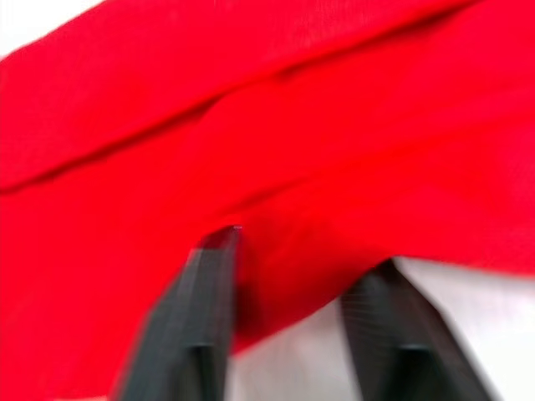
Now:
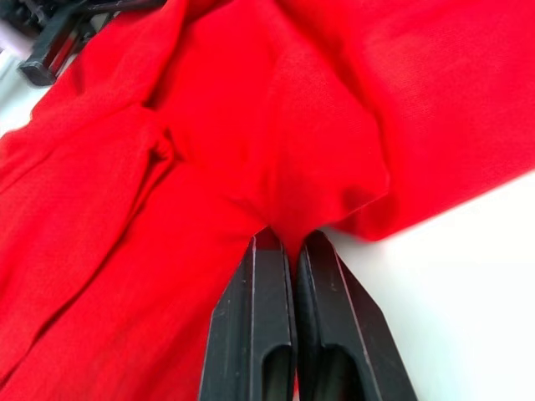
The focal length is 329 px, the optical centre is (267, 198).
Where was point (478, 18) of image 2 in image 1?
out of view
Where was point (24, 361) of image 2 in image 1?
out of view
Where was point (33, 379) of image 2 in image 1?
out of view
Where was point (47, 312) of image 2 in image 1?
out of view
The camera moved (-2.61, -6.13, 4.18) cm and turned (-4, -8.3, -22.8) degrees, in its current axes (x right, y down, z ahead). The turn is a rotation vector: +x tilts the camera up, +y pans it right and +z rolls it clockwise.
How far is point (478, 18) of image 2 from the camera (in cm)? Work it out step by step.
In image 1: out of view, so can't triangulate
Depth by eye ≈ 9.6 cm
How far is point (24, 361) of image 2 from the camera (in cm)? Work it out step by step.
In image 1: out of view, so can't triangulate
Depth by eye ≈ 9.8 cm
